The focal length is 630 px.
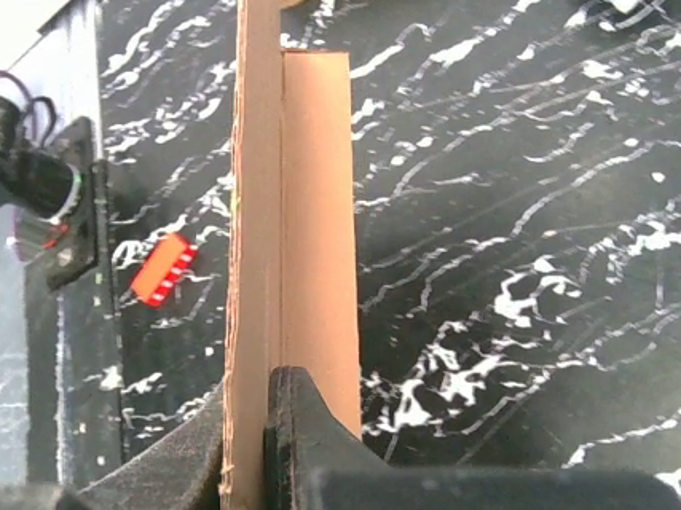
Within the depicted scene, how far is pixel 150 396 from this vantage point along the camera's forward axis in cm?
48.5

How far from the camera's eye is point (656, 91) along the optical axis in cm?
36.7

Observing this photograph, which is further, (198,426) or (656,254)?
(656,254)

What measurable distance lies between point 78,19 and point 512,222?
650 mm

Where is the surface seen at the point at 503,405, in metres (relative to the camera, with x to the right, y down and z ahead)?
(0.089, 0.083, 0.343)

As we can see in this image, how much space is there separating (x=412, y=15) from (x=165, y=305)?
0.975 feet

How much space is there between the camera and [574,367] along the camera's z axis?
33.2 centimetres

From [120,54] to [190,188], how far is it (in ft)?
0.814

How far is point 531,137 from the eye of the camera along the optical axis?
1.299 feet

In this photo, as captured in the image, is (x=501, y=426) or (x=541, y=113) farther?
(x=541, y=113)

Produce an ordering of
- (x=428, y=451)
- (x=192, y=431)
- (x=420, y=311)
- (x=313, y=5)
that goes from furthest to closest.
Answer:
(x=313, y=5), (x=420, y=311), (x=428, y=451), (x=192, y=431)

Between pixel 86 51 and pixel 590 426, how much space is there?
0.687 metres

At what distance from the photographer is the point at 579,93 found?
1.281 ft

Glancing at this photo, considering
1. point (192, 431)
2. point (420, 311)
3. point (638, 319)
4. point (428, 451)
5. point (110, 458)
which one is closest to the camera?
point (192, 431)

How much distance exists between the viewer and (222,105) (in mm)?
565

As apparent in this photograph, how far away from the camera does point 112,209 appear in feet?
1.976

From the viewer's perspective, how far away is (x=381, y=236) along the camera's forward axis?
42.6 cm

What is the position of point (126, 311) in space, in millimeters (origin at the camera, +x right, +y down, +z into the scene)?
(-187, 50, 537)

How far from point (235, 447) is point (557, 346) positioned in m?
0.282

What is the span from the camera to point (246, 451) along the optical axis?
9.6cm

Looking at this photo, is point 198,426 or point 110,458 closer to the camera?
point 198,426

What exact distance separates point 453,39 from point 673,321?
0.805 feet

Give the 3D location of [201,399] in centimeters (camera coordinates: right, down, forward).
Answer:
(-10.3, 10.7, 45.5)
